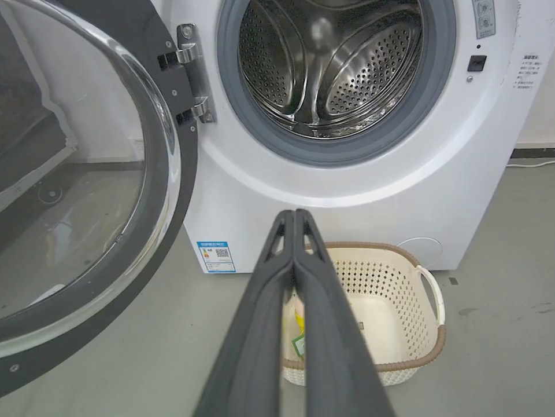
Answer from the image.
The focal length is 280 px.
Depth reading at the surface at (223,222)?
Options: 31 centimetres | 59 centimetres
59 centimetres
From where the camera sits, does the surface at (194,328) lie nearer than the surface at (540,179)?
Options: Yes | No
Yes
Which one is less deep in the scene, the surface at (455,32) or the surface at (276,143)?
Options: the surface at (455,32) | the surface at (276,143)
the surface at (455,32)
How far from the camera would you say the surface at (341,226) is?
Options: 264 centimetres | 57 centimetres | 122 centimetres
57 centimetres
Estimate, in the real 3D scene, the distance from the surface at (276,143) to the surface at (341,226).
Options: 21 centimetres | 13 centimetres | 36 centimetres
21 centimetres
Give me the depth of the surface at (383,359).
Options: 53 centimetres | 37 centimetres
53 centimetres
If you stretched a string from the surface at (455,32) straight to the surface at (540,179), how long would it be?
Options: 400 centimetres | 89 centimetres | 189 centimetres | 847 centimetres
89 centimetres
